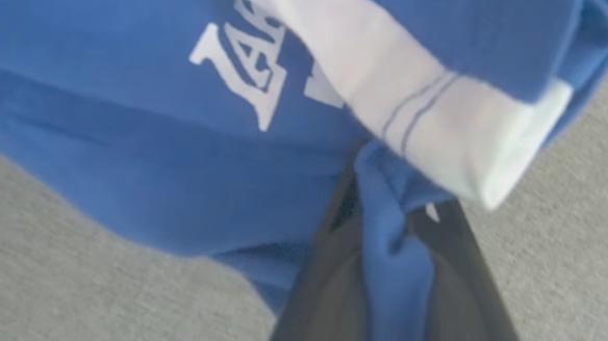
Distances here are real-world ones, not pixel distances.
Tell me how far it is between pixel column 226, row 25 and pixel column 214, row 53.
0.7 centimetres.
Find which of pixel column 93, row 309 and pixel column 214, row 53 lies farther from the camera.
Pixel column 93, row 309.
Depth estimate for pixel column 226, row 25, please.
11.7 centimetres.
